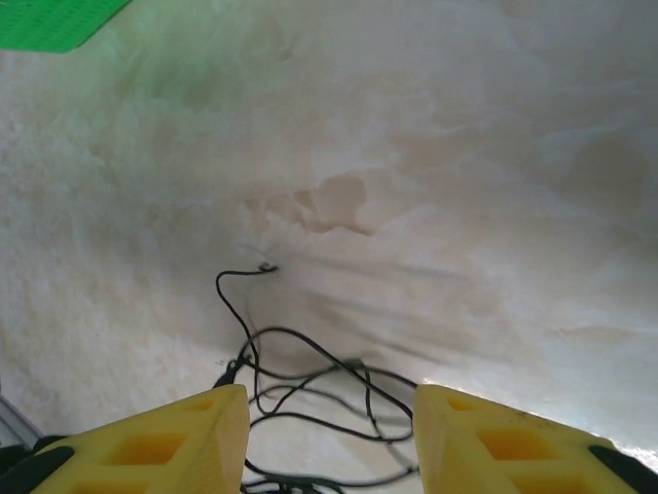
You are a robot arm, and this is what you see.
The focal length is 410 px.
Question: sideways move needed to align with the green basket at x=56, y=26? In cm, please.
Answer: left: 17.7 cm

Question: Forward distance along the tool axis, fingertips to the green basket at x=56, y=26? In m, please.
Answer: approx. 0.230 m

